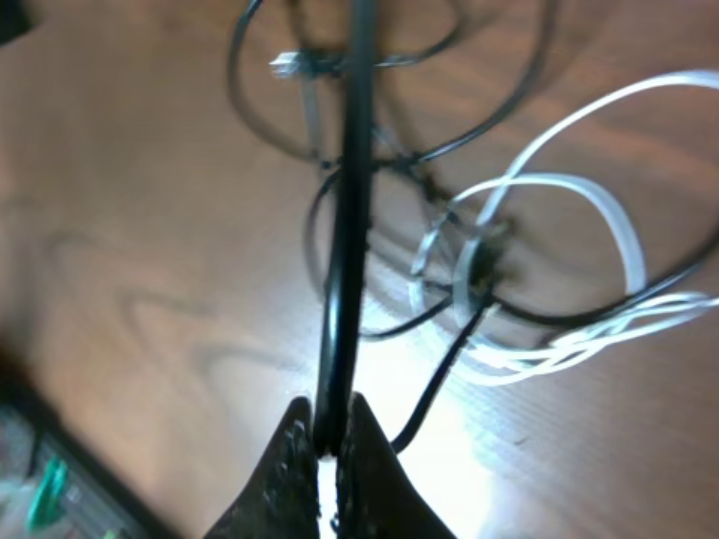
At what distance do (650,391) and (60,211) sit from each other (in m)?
0.464

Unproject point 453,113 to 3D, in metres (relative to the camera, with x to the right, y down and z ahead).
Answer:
(0.050, -0.085, 0.267)

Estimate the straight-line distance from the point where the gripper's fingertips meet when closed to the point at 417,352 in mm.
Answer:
201

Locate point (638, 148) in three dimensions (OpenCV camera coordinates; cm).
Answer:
(12.8, -5.6, 23.4)

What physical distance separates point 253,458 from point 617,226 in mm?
281

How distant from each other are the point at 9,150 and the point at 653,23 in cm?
52.6

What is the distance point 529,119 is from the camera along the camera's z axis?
0.252 metres

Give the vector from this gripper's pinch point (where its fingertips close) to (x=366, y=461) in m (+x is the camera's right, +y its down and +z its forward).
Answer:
(0.009, -0.007, -0.024)

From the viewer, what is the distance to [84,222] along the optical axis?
0.410 metres

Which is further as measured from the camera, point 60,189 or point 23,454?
point 23,454

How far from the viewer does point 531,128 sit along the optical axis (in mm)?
252

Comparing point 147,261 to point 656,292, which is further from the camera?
point 147,261

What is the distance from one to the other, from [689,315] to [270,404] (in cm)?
25.2

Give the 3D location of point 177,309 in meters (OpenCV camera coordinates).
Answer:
(-0.144, 0.031, 0.372)

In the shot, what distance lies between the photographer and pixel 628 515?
25.3 centimetres

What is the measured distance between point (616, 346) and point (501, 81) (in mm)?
144

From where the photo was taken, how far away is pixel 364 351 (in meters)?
0.305

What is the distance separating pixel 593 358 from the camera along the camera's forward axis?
252 millimetres

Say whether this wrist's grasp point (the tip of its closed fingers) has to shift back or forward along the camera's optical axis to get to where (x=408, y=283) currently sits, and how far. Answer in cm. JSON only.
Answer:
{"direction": "forward", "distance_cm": 19.4}

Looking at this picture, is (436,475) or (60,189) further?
(60,189)

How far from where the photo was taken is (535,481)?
27.0cm

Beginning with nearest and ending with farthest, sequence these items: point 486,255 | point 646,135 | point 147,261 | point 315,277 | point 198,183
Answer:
point 646,135 → point 486,255 → point 315,277 → point 198,183 → point 147,261

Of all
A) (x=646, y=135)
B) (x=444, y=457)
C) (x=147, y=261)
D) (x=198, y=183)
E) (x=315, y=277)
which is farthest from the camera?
(x=147, y=261)

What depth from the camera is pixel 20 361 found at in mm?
480

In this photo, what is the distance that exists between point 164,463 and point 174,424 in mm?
41

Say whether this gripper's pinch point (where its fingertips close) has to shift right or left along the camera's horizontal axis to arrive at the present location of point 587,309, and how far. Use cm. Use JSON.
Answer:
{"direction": "right", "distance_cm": 12.1}

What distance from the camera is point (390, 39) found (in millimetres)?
277
